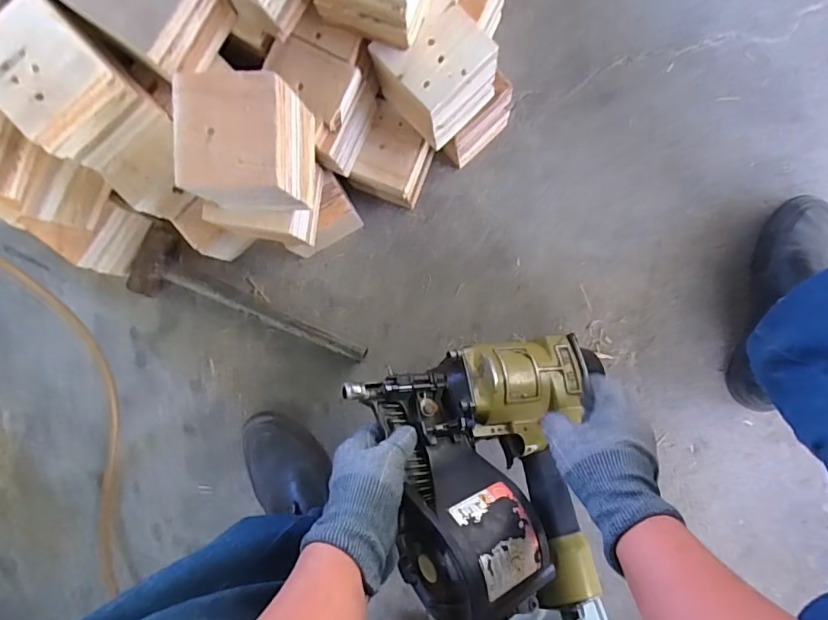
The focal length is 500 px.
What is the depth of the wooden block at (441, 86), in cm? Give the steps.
Edge pixels: (370, 42), (458, 133)
Real size ≈ 13.5 cm
Size in the image = √((458 − 370)² + (133 − 42)²) = 127 px
Distance = focal length × real size / size in the image = 500 × 13.5 / 127 = 53.1 cm
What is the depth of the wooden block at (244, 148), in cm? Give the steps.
Edge pixels: (173, 139), (315, 139)
Real size ≈ 12.9 cm
Size in the image = 315 − 173 = 142 px
Distance = focal length × real size / size in the image = 500 × 12.9 / 142 = 45.4 cm
